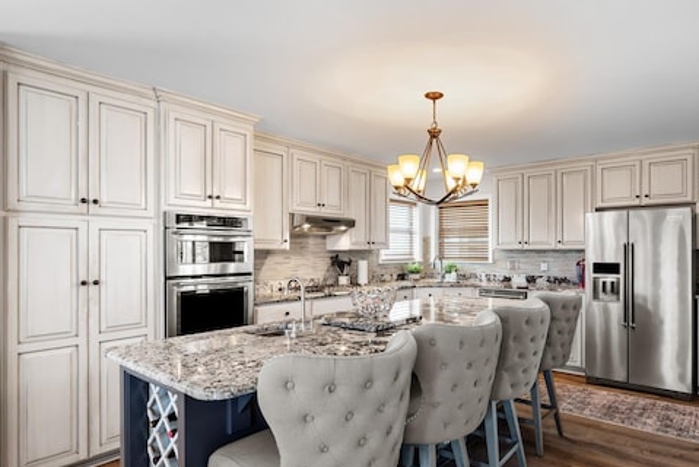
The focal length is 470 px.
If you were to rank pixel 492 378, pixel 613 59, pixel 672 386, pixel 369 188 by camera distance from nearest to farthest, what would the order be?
pixel 492 378 < pixel 613 59 < pixel 672 386 < pixel 369 188

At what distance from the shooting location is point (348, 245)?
522 cm

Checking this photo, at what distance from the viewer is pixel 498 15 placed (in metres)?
2.14

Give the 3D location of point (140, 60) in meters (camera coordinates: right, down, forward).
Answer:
(-1.18, -0.98, 2.84)

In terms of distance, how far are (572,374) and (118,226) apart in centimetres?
457

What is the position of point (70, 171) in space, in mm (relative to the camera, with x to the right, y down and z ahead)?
(-1633, -361, 2950)

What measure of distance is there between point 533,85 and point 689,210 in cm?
230

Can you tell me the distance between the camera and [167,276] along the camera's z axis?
3325mm

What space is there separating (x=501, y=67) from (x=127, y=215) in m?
2.51

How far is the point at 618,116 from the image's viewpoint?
3.54 metres

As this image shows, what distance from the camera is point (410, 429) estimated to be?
184 centimetres

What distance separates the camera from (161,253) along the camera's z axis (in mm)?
3315

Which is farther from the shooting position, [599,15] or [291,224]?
[291,224]

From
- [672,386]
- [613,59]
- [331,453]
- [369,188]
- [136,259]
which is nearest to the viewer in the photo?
[331,453]

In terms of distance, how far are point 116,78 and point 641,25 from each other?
9.88 feet

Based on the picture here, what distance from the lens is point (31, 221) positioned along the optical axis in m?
2.81

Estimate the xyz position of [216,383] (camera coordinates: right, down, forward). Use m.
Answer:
(-0.42, 0.48, 1.53)

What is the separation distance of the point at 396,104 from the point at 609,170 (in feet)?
9.33

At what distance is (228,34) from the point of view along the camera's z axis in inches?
97.0

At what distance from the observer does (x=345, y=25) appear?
2.30 m

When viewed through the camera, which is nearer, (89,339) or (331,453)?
(331,453)

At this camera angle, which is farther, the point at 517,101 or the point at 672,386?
the point at 672,386

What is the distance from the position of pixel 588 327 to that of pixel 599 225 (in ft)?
3.44
